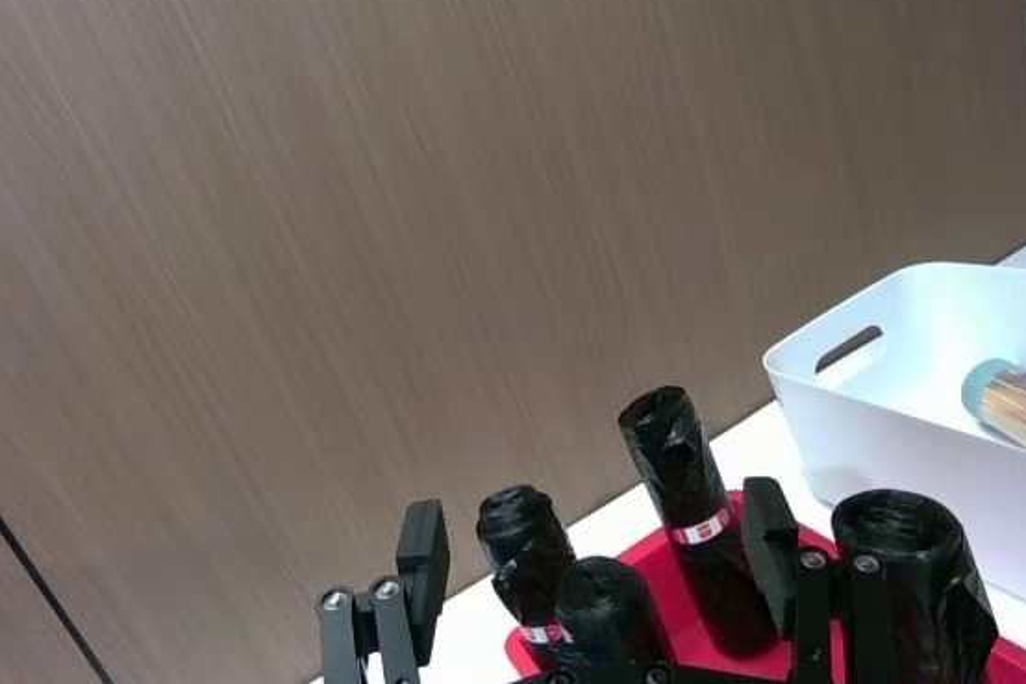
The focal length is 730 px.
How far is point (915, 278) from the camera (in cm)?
58.8
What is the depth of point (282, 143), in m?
0.48
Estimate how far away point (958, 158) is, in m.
0.74
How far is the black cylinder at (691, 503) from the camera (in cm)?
42.5
